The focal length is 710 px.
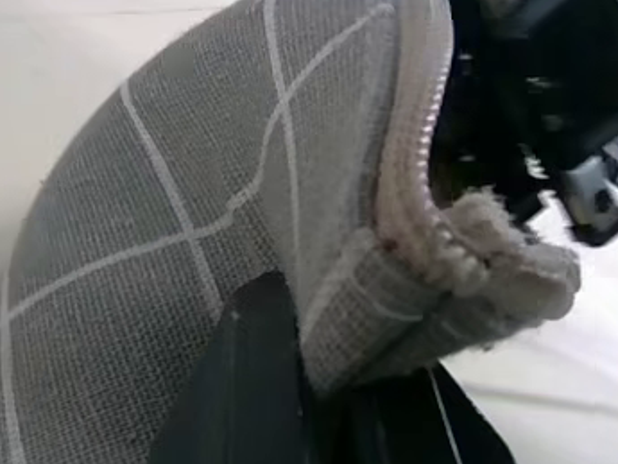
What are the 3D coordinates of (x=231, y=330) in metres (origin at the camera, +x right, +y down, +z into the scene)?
(-0.008, 0.010, 0.072)

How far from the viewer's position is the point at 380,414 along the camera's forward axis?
0.065 meters

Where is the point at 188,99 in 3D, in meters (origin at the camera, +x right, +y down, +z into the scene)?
(-0.022, -0.024, 0.125)

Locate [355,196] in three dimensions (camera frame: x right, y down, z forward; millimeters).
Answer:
(4, -3, 65)

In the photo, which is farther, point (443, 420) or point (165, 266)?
point (165, 266)

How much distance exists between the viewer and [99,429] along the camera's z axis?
0.292 feet

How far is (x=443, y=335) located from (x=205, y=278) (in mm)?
48

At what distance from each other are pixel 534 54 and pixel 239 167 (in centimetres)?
7.7

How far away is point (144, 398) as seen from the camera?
93 mm

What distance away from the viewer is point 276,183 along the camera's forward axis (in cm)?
10.2

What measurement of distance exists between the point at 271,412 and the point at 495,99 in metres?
0.123

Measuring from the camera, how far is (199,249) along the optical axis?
0.352 feet

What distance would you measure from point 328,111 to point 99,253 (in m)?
0.046

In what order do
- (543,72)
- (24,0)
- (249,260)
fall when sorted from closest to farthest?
(249,260), (543,72), (24,0)

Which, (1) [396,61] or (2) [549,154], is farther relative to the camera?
(2) [549,154]

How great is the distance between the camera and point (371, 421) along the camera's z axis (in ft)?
0.210

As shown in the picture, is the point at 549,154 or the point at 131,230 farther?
the point at 549,154

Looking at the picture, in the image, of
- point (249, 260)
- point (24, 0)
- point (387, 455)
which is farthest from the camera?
point (24, 0)

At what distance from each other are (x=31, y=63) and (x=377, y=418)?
28.1 cm

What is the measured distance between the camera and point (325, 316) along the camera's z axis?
64 millimetres

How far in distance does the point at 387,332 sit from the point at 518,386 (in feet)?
0.833

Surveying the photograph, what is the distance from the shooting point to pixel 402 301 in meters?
0.062

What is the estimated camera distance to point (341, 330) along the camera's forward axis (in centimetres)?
6.4
